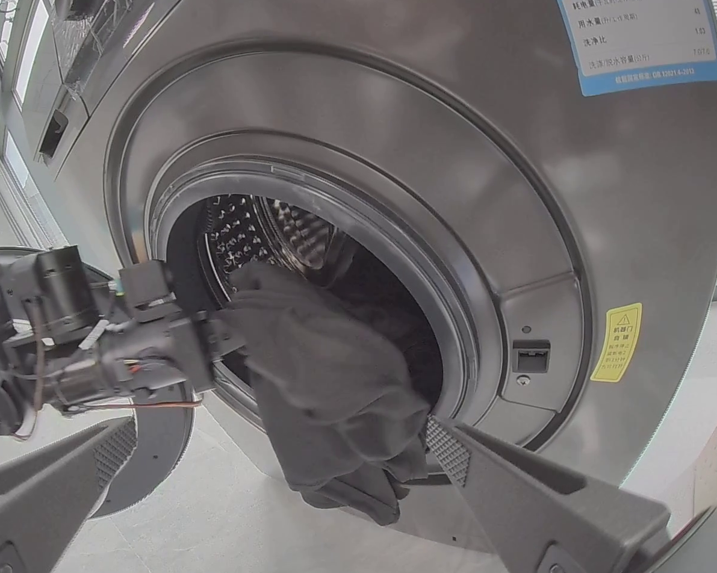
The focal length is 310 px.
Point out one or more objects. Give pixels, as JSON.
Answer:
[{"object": "garment", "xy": [333, 379]}]

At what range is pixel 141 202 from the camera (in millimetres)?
230

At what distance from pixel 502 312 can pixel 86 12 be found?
1.061ft

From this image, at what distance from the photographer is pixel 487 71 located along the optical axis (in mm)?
101

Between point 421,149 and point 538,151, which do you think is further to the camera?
point 421,149

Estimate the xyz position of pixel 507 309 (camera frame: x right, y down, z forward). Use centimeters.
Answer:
(8.2, 1.3, 17.0)

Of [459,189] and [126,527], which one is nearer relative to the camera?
[459,189]

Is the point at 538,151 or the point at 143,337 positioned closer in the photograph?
the point at 538,151

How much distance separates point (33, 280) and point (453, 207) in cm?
24.9

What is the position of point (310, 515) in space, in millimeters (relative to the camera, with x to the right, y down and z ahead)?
(-69, 449, 537)

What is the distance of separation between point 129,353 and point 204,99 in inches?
6.81

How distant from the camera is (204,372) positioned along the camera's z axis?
0.189 m

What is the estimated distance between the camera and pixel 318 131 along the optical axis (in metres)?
0.145

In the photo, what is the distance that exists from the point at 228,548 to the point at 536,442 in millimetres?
617

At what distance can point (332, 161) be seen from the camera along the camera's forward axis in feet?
0.507

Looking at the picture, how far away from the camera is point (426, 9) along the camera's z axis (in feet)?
0.302

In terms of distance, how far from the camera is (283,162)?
0.531 ft

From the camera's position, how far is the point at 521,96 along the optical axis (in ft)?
0.336
